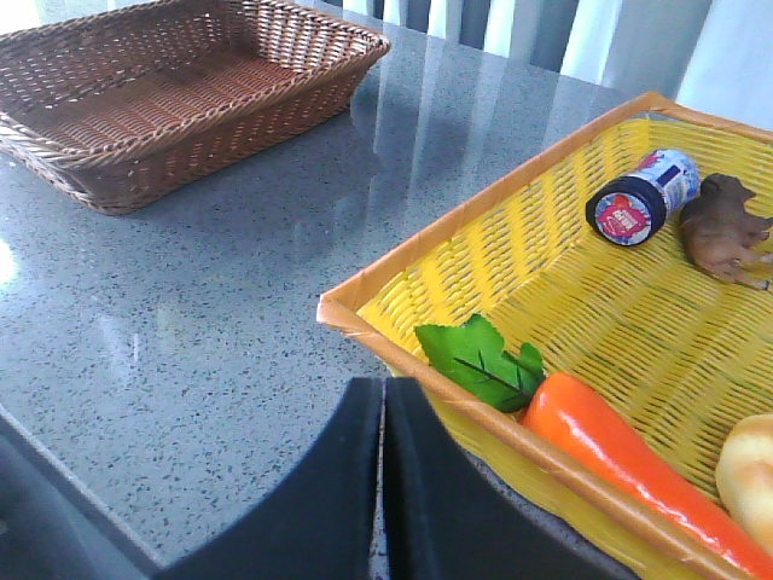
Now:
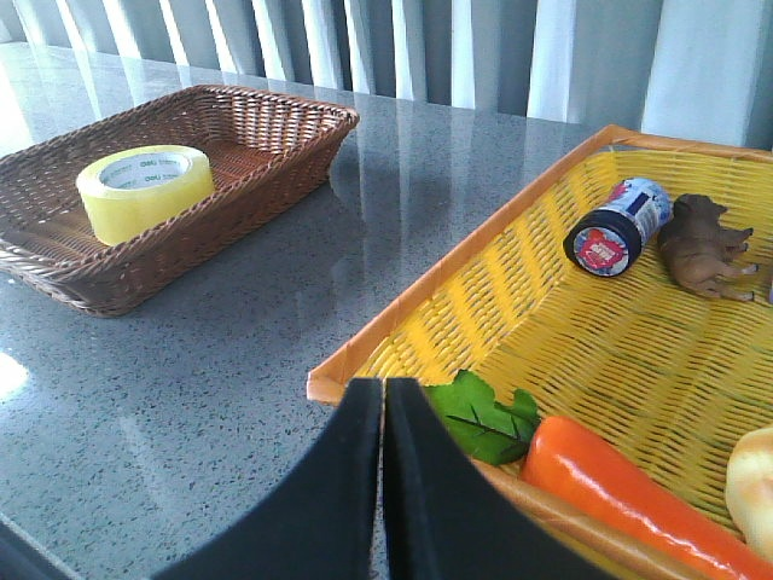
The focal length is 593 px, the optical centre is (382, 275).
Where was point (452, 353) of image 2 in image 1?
[461, 299]
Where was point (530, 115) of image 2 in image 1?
[564, 72]
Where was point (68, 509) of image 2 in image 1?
[56, 398]
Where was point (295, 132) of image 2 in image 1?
[321, 52]
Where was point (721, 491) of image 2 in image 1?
[712, 469]
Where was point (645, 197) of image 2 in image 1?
[676, 170]
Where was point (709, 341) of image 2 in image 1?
[717, 323]
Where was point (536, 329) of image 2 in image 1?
[546, 287]
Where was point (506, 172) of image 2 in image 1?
[533, 126]
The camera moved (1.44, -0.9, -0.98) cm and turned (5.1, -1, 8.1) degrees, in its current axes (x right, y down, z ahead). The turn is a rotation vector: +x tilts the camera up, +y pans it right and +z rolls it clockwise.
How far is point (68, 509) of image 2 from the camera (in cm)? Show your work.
Match in image 1: (56, 398)
Lens distortion: small
With the camera's turn undone = (56, 398) rotated by (-5.1, 1, -8.1) degrees = (86, 498)
Parallax in x = 86 − 68 = 18 px
Pixels from centre = 86 − 382 = -296 px
Depth = (focal length × move right − pixels from centre × move ahead) ÷ parallax = (593 × 1.44 − (-296) × (-0.98)) ÷ 18 = (853.92 − 290.08) ÷ 18 = 563.84 ÷ 18 = 31.3 cm
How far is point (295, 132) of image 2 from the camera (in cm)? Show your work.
Match in image 1: (321, 52)
Lens distortion: small
With the camera's turn undone = (321, 52) rotated by (-5.1, 1, -8.1) degrees = (307, 120)
Parallax in x = 307 − 295 = 12 px
Pixels from centre = 307 − 382 = -75 px
Depth = (focal length × move right − pixels from centre × move ahead) ÷ parallax = (593 × 1.44 − (-75) × (-0.98)) ÷ 12 = (853.92 − 73.5) ÷ 12 = 780.42 ÷ 12 = 65.0 cm
